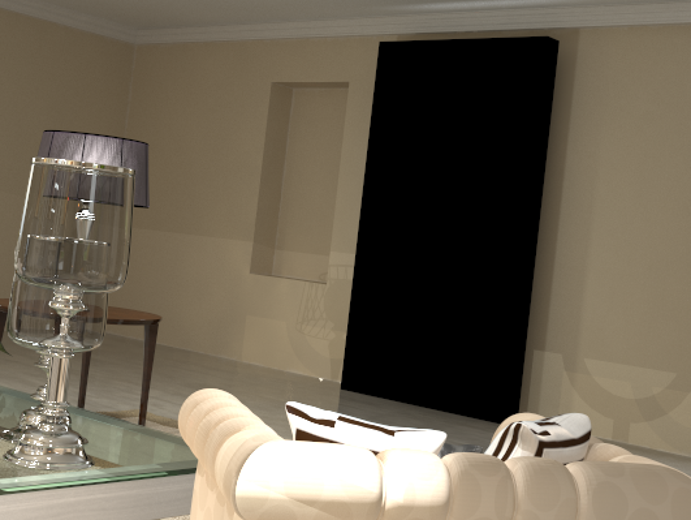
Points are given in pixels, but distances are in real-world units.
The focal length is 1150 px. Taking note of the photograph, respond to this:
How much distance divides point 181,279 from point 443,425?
298 cm

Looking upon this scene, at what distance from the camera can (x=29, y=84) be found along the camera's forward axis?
818 cm

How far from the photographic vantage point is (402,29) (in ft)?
23.7

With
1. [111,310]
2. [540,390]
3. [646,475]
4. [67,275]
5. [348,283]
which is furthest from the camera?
[348,283]

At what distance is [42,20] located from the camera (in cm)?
821

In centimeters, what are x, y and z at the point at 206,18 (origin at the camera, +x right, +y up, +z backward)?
(-99, 171, -813)

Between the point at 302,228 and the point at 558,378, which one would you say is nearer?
the point at 558,378

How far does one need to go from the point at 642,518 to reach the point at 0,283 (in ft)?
22.5

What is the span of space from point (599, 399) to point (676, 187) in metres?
1.21

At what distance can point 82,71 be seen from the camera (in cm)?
853

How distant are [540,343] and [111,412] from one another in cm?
255

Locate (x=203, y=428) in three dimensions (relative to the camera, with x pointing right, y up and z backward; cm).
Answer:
(-26, -31, -212)

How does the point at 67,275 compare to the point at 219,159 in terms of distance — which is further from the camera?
the point at 219,159

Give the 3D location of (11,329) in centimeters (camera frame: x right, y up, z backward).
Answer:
(-82, -17, -281)

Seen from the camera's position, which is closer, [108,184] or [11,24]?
[108,184]

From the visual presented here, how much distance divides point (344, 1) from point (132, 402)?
2.87 metres

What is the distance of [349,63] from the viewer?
7531 mm

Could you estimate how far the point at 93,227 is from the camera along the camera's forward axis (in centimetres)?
253

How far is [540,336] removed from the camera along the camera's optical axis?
653cm

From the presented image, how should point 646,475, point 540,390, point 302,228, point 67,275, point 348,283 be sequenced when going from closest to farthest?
point 646,475
point 67,275
point 540,390
point 348,283
point 302,228

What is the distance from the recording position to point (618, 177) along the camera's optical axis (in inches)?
248

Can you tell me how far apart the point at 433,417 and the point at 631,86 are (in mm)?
2098

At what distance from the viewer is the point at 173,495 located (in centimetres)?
272
